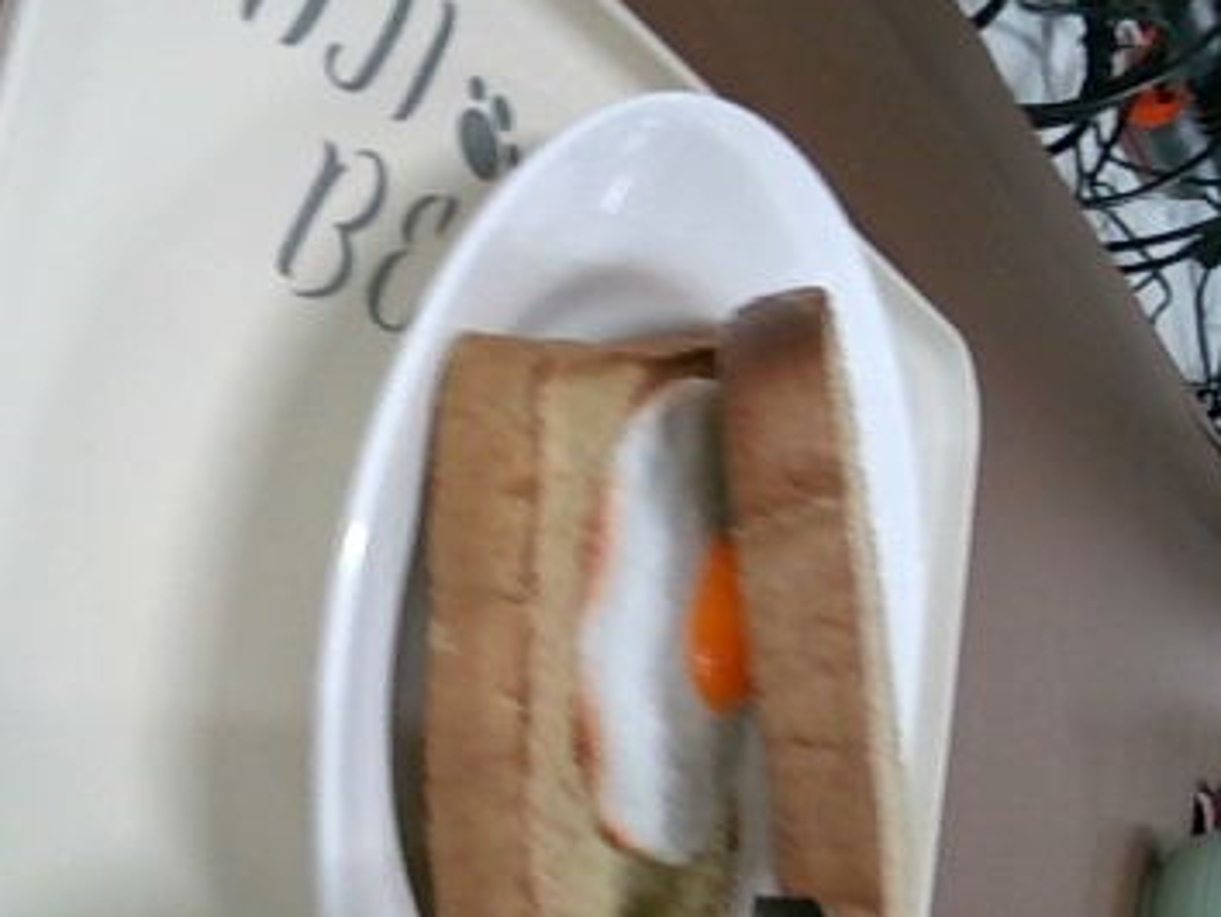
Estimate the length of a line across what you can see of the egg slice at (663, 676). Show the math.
True size ≈ 8.4 cm
Endpoints: (663, 387), (663, 860)
Size in the image = 860 − 387 = 473 px
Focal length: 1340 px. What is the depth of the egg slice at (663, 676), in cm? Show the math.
Depth = focal length × true size ÷ size in the image = 1340 × 8.4 ÷ 473 = 23.8 cm
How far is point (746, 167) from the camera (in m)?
0.278
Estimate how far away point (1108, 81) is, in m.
0.599
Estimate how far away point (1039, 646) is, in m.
0.566
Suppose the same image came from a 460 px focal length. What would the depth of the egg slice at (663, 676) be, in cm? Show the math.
Depth = focal length × true size ÷ size in the image = 460 × 8.4 ÷ 473 = 8.2 cm
